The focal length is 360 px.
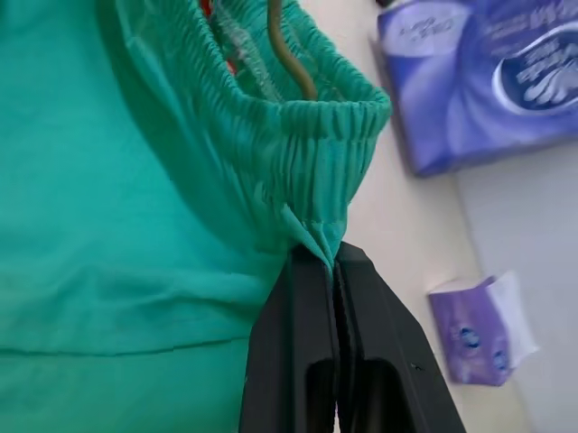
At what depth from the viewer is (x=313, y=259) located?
0.259 feet

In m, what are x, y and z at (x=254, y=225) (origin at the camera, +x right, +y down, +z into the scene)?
(-0.009, 0.003, 0.110)

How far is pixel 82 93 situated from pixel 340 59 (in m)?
0.130

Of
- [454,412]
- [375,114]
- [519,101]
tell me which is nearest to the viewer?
[454,412]

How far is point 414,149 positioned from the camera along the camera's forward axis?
493 mm

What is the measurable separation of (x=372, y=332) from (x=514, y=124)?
1.615 ft

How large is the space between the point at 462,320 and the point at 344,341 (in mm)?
467

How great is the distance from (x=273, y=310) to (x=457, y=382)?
508 millimetres

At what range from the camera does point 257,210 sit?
0.345ft

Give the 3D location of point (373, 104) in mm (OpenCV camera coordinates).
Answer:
(19, -25, 78)

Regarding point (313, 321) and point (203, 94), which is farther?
point (203, 94)

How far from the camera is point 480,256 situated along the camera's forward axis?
62.5cm

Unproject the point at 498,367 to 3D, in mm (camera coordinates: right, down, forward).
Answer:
(268, 189, 445)

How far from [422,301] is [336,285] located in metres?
0.447

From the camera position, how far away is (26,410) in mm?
128

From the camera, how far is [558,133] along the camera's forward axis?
0.439 m

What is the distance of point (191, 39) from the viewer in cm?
13.3

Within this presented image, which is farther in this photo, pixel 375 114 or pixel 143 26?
pixel 143 26

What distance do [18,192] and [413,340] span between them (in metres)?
0.161

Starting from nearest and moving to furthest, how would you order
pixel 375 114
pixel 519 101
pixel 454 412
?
pixel 454 412 < pixel 375 114 < pixel 519 101

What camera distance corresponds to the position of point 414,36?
1.605 feet

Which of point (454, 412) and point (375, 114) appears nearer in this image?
point (454, 412)

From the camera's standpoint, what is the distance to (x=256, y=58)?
127mm
